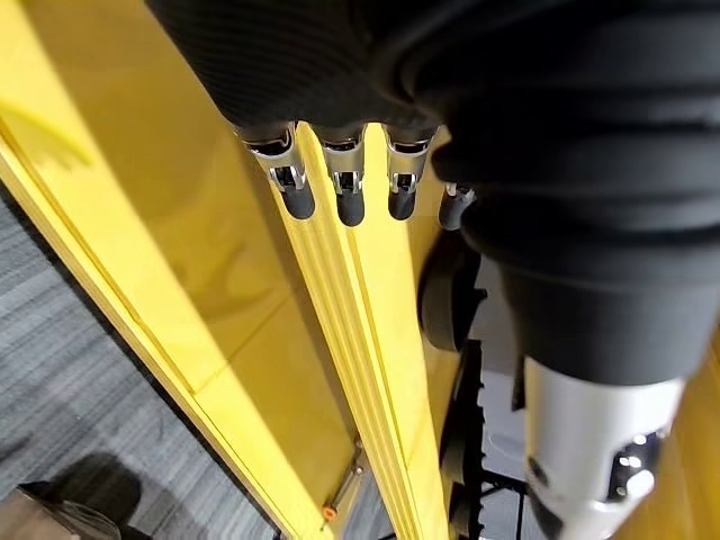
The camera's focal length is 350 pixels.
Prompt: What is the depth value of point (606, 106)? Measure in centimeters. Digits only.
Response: 4.4

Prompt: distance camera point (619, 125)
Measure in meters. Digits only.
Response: 0.044

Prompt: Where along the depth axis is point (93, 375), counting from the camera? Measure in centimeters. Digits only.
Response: 54.6

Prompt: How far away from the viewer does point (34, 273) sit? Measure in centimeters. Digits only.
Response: 48.2

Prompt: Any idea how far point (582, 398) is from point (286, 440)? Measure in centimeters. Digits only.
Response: 70.1

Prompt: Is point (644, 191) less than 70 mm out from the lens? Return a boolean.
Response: True

